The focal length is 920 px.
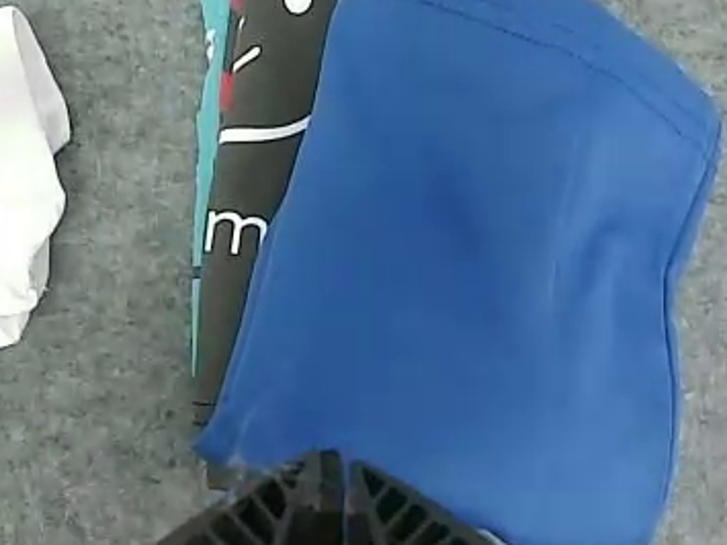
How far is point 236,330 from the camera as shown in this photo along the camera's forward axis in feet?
0.949

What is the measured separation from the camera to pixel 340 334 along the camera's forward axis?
0.272 metres

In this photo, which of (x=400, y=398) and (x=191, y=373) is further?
(x=191, y=373)

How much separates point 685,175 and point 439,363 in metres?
0.110

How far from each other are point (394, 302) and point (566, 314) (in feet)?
0.176

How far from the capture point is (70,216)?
327mm

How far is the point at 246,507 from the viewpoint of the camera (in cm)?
11.8

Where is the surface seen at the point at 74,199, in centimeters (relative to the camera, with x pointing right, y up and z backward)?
(-10.0, 2.5, -32.8)

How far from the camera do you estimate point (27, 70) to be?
0.316 metres

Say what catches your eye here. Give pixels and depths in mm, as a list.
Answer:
- teal shirt (216, 42): 339 mm
- blue shirt (492, 246): 281 mm

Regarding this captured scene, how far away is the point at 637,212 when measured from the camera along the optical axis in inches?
11.89

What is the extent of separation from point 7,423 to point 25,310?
3.8 centimetres

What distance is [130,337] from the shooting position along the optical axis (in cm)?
32.3

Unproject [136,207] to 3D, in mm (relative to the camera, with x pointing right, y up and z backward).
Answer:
(-80, 23, -333)

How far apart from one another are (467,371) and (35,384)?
14.6 cm

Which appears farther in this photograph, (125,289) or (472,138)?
(125,289)

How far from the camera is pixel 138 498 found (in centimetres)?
31.3
